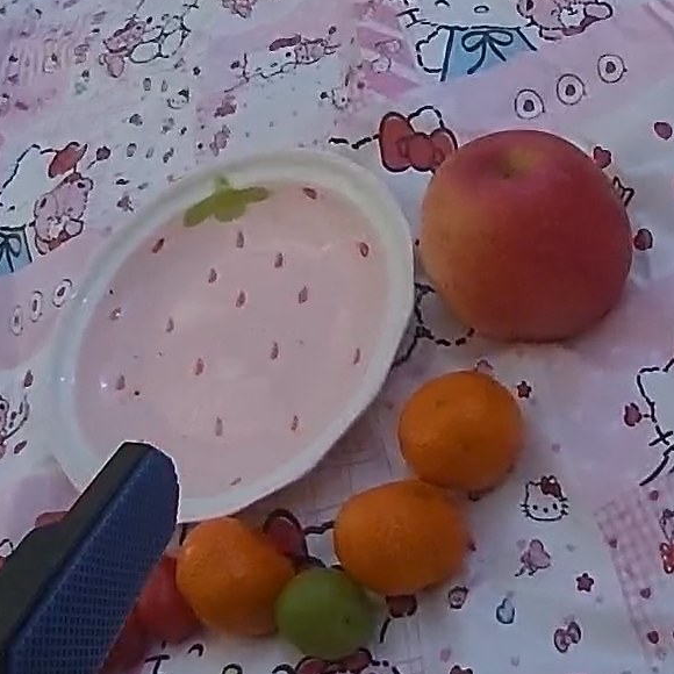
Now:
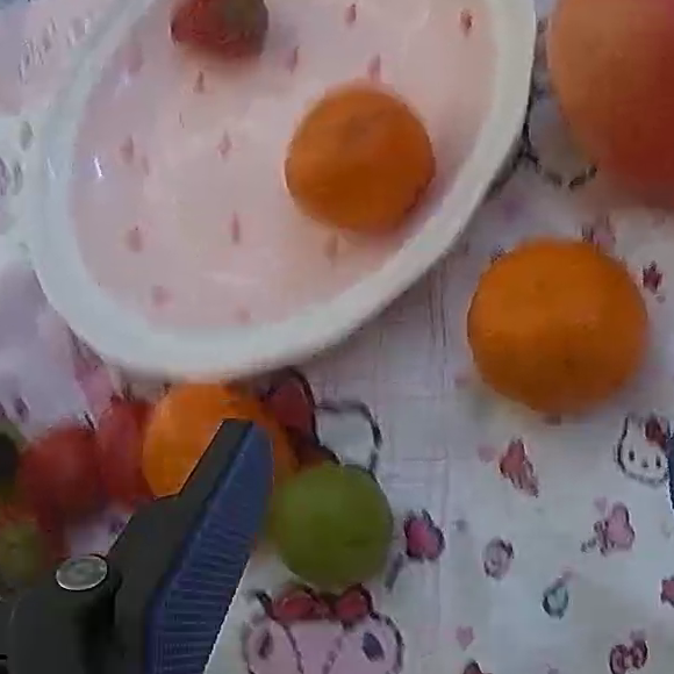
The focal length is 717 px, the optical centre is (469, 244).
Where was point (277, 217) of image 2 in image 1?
[248, 409]
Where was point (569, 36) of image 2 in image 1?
[432, 238]
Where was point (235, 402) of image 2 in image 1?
[235, 535]
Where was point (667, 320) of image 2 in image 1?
[538, 413]
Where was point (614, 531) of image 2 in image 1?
[535, 558]
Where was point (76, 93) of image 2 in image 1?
[72, 339]
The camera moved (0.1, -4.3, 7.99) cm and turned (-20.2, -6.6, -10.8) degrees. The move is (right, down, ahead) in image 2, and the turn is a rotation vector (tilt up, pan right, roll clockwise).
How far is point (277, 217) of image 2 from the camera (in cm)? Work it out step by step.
Match in image 1: (248, 409)
Lens distortion: too large to triangulate
Depth by eye ~ 23.5 cm
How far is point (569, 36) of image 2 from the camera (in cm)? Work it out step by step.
Match in image 1: (432, 238)
Lens distortion: too large to triangulate
Depth by eye ~ 16.9 cm
